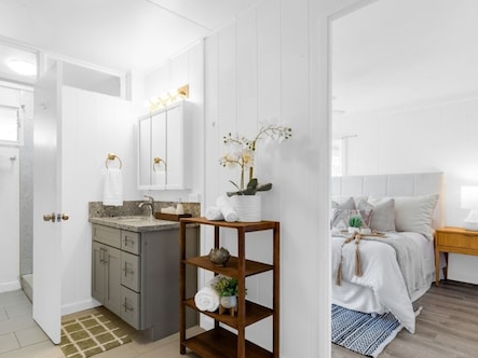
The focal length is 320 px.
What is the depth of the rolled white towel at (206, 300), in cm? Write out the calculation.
Edge pixels: (206, 286), (206, 311)
Physical size ~ 16.4 cm
Size in pixels = 311 - 286 = 25 px
Depth = focal length * physical size / size in pixels = 320 * 16.4 / 25 = 209.9 cm
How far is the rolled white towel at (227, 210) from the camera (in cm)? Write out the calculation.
Edge pixels: (221, 195), (233, 222)
Physical size ~ 18.4 cm
Size in pixels = sqrt((233 - 221)**2 + (222 - 195)**2) = 30 px
Depth = focal length * physical size / size in pixels = 320 * 18.4 / 30 = 196.3 cm
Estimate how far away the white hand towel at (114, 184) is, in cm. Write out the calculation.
Edge pixels: (115, 168), (112, 206)
Physical size ~ 37.0 cm
Size in pixels = sqrt((115 - 112)**2 + (206 - 168)**2) = 38 px
Depth = focal length * physical size / size in pixels = 320 * 37.0 / 38 = 311.6 cm
